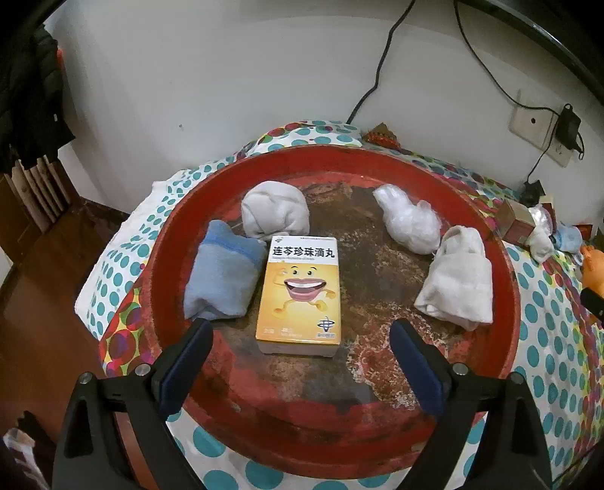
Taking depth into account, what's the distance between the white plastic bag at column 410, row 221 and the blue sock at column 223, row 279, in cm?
about 16.3cm
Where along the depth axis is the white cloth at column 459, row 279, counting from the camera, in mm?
about 144mm
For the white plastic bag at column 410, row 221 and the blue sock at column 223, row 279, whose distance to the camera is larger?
the white plastic bag
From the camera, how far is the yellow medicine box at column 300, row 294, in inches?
about 5.9in
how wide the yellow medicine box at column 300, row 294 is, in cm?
about 5.1cm
